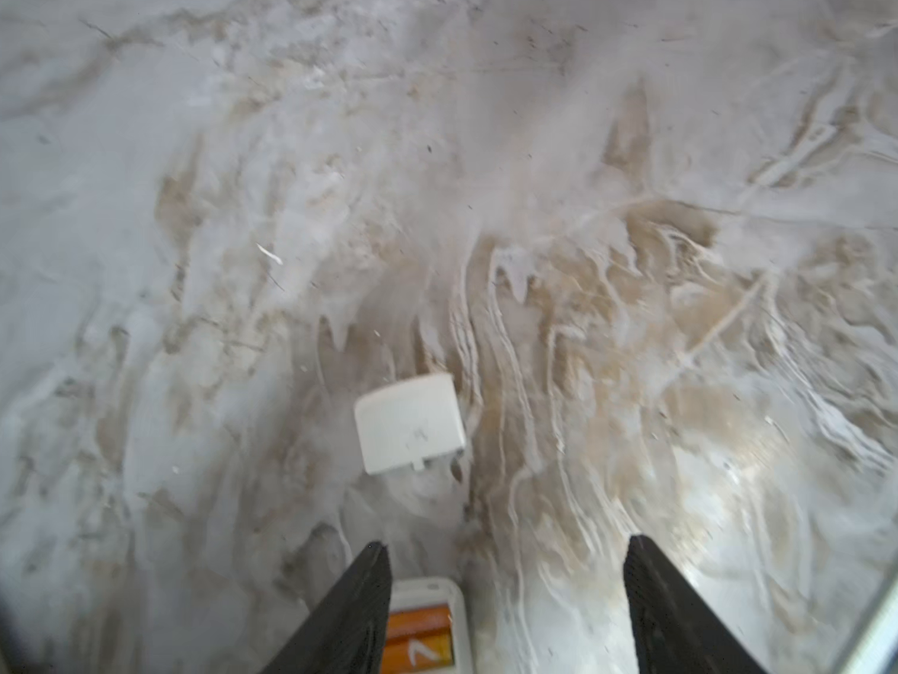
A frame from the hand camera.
Toward the open remote @ (430, 590), the battery cover @ (410, 423) must move in the image in this vertical direction: down.
Best lateral move for the gripper to clear the open remote @ (430, 590): right.
As viewed by the camera, the gripper fingers sit, relative to the battery cover @ (410, 423), on the right.
